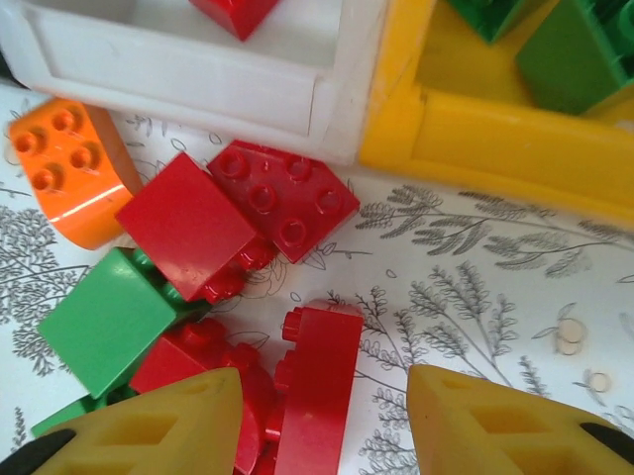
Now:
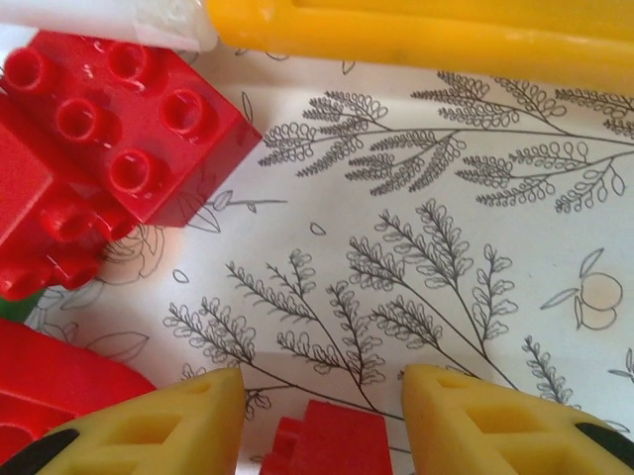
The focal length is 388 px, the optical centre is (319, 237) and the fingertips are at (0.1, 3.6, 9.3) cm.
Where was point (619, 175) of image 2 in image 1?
[587, 257]
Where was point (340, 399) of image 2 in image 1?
[397, 388]
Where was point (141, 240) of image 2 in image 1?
[270, 270]
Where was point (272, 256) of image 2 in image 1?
[359, 289]
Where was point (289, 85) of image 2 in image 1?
[380, 179]
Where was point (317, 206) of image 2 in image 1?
[392, 258]
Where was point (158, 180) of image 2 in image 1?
[307, 239]
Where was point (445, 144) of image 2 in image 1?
[478, 227]
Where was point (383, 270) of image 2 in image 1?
[432, 304]
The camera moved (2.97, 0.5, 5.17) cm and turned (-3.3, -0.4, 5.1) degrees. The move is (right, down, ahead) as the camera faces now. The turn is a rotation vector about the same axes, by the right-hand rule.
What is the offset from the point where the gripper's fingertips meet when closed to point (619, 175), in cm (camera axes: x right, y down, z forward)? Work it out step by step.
In image 1: (587, 257)
Lens distortion: small
With the camera's turn undone = (587, 257) rotated by (3.3, 0.4, -5.1) degrees = (591, 211)
Shift in y = 211 - 175 = 36 px
Pixels from centre = 211 - 237 = -26 px
Depth = (focal length × move down - pixels from centre × move ahead) / shift = (388 × 0.5 - (-26) × 5.17) / 36 = (194 - (-134.42)) / 36 = 328.42 / 36 = 9.1 cm
Right of the camera = (x - centre x) × depth / focal length = (619 - 319) × 9.1 / 388 = 7.0 cm
Down from the camera = (y - centre y) × depth / focal length = (175 - 237) × 9.1 / 388 = -1.5 cm
From the fingertips = (right, down, depth) - fingertips = (7.0, -1.5, 9.1) - (0.1, 3.6, 9.3) = (6.9, -5.1, -0.2) cm
Would the fingertips close on that exact spot? no
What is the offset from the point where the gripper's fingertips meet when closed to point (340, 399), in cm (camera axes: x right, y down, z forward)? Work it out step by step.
In image 1: (397, 388)
Lens distortion: small
With the camera's turn undone = (397, 388) rotated by (3.3, 0.4, -5.1) degrees = (410, 356)
Shift in x = 410 - 340 = 70 px
Pixels from centre = 410 - 319 = 91 px
Depth = (focal length × move right - pixels from centre × move ahead) / shift = (388 × 2.97 - 91 × 5.17) / 70 = (1152.36 - 470.47) / 70 = 681.89 / 70 = 9.7 cm
Right of the camera = (x - centre x) × depth / focal length = (340 - 319) × 9.7 / 388 = 0.5 cm
Down from the camera = (y - centre y) × depth / focal length = (399 - 237) × 9.7 / 388 = 4.0 cm
From the fingertips = (right, down, depth) - fingertips = (0.5, 4.0, 9.7) - (0.1, 3.6, 9.3) = (0.4, 0.4, 0.4) cm
Would the fingertips close on that exact spot? yes
